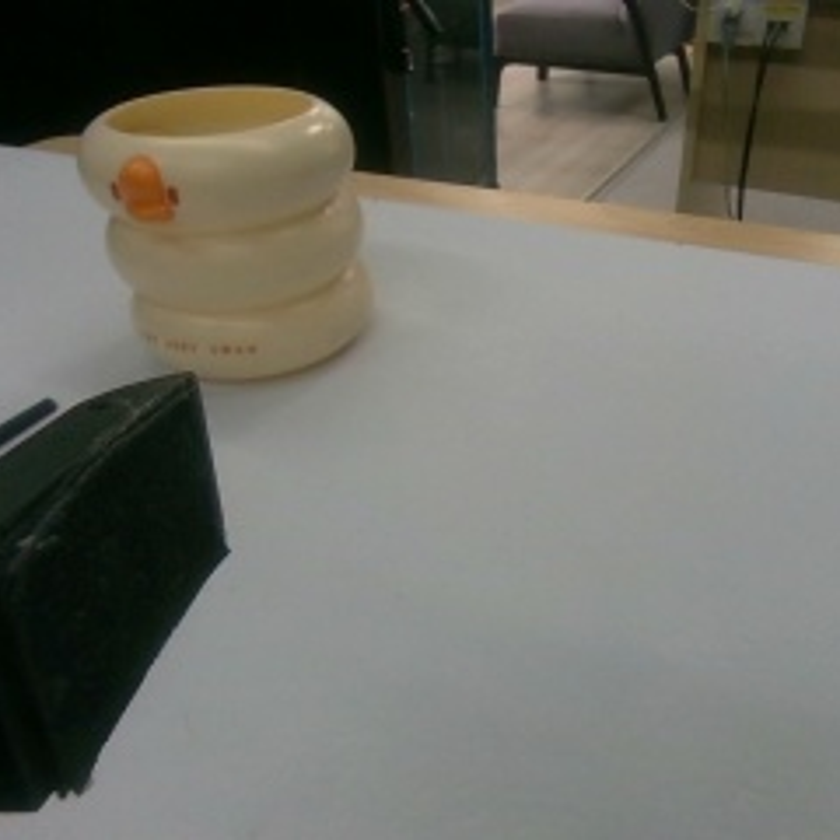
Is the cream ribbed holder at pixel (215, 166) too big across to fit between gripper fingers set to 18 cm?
No

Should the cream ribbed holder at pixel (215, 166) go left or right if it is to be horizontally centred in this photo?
Right

